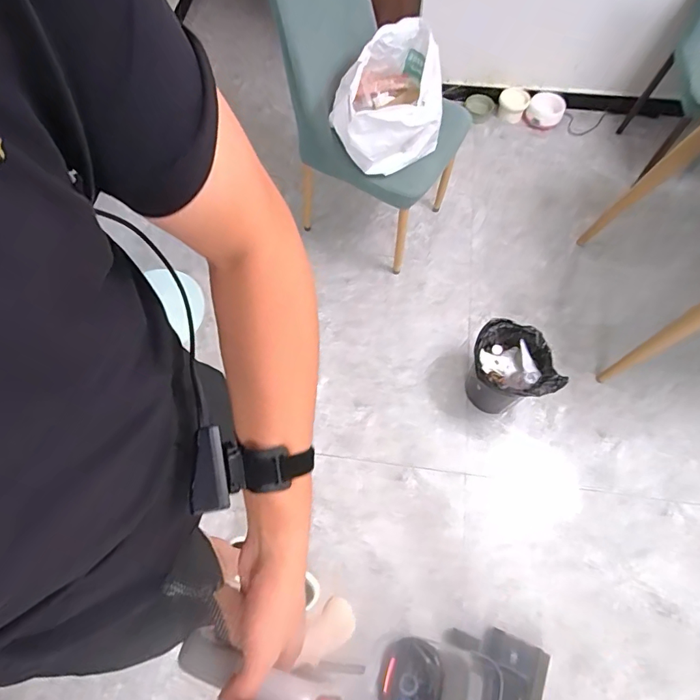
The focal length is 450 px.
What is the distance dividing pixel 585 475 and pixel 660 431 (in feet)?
1.015

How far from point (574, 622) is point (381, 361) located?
0.958 m

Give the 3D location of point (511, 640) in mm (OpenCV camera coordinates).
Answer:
(448, 803, 1252)

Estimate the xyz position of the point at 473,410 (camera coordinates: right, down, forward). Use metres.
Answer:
(0.418, 0.204, 1.531)

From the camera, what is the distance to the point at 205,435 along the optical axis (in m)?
0.375

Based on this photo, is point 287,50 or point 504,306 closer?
point 287,50

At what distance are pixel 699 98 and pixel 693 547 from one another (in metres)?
1.349

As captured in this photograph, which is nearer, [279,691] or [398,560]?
[279,691]

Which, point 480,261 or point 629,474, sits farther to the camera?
point 480,261

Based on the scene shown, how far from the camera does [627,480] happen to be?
1.458 m

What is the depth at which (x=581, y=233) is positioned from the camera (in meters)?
1.740

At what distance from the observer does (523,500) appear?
1.445m

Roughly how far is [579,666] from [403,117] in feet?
5.143

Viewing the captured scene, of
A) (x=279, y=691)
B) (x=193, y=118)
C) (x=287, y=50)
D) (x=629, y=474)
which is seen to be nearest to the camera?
(x=193, y=118)

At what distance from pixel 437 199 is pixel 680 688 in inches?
67.74

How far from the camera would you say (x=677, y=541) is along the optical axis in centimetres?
140.1

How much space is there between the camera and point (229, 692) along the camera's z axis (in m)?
0.356

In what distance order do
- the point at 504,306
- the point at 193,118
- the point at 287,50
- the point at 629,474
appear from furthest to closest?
the point at 504,306 > the point at 629,474 > the point at 287,50 > the point at 193,118

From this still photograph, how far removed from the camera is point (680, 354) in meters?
1.617

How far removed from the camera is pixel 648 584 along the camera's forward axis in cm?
135.2

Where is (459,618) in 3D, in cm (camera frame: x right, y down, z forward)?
(31.3, 76.7, 129.2)

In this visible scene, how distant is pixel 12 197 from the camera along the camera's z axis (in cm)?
16.6
